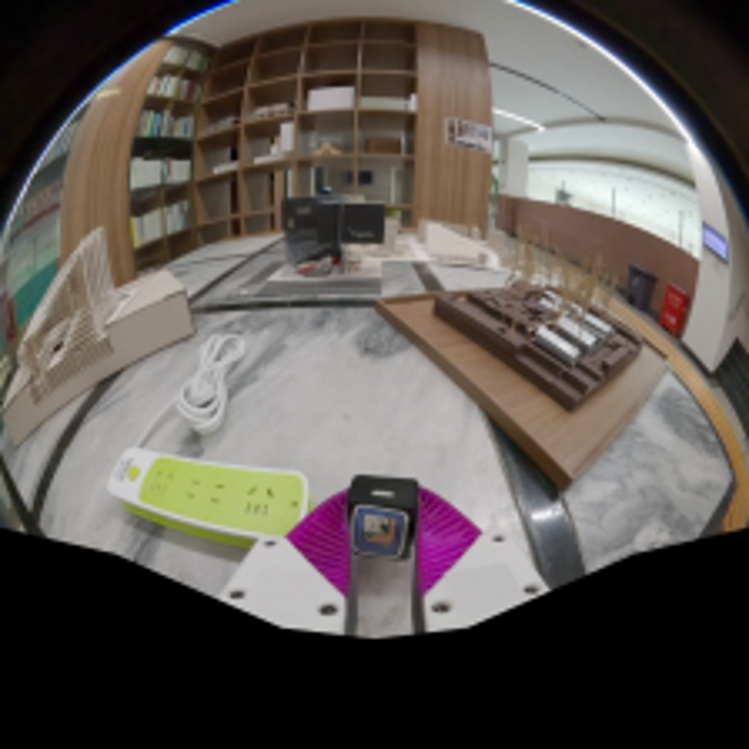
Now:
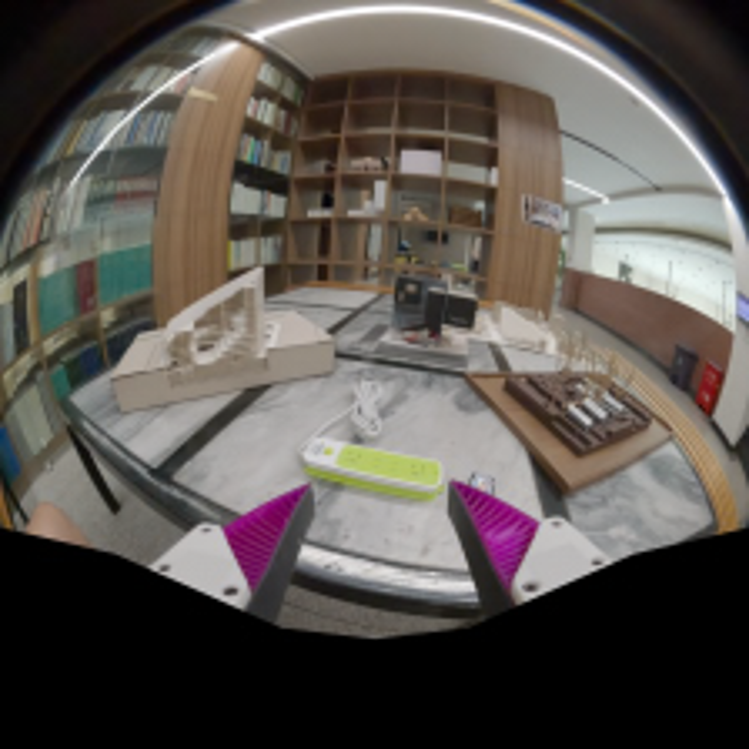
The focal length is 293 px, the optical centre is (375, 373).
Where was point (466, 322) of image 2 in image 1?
[373, 235]
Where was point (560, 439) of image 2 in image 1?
[535, 385]
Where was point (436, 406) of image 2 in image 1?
[326, 354]
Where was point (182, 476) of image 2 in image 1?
[42, 520]
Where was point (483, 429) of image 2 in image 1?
[402, 383]
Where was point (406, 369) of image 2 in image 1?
[293, 308]
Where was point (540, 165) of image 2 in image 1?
[464, 90]
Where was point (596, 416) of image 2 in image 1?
[581, 342]
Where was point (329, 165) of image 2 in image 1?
[235, 120]
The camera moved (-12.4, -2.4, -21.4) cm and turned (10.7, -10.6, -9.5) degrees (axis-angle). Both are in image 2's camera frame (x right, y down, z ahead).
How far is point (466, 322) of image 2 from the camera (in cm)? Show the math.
In image 1: (373, 235)
Lens distortion: too large to triangulate
Depth by eye ≈ 85.6 cm
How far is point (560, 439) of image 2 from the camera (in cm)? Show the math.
In image 1: (535, 385)
Lens distortion: too large to triangulate
Depth by eye ≈ 49.7 cm
